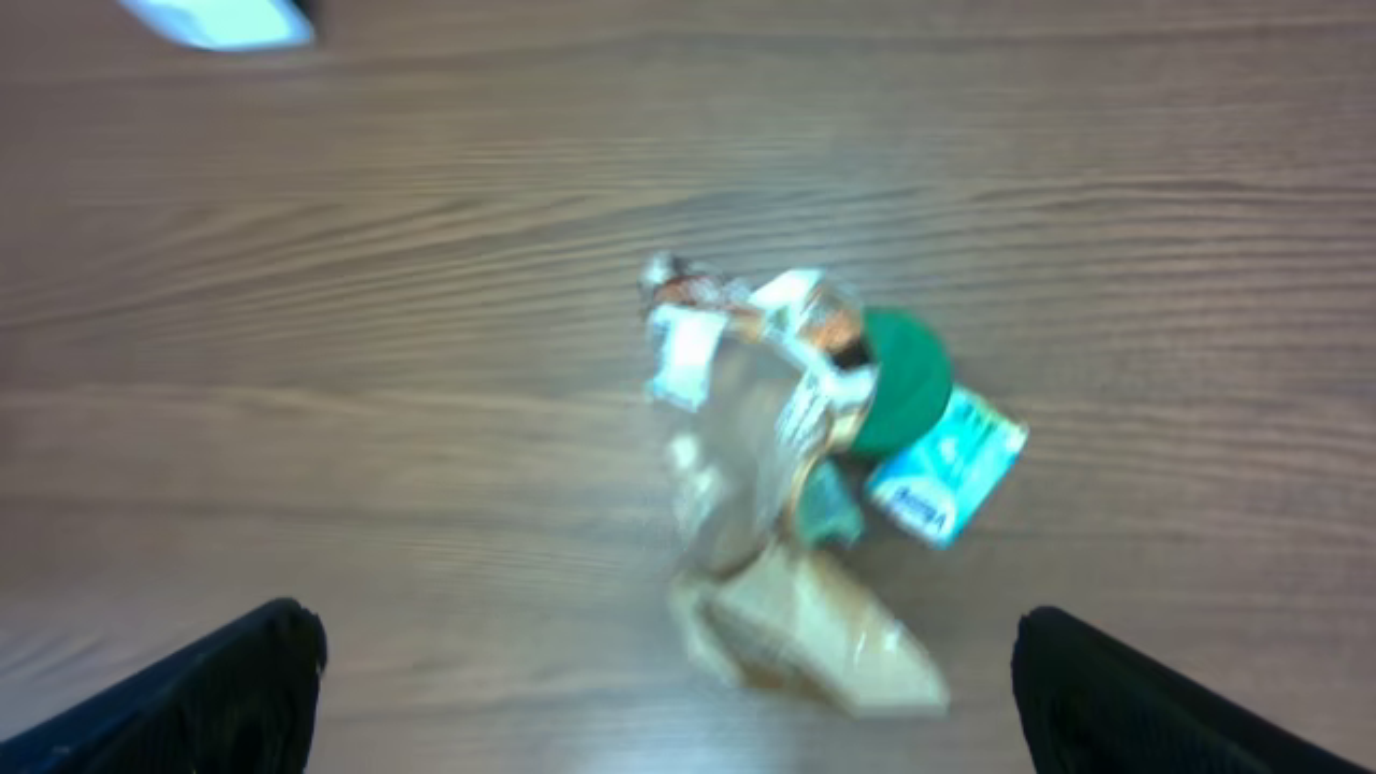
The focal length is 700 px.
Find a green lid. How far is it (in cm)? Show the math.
Location: (906, 409)
Edge pixels: (897, 449), (912, 316)
Apparent span = √((912 - 897)² + (449 - 316)²) = 134 px
Actual span ≈ 5.9 cm
Depth = focal length · actual span / apparent span = 700 · 5.9 / 134 = 30.8 cm
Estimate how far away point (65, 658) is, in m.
0.451
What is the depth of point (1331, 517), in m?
0.353
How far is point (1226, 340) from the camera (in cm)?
36.4
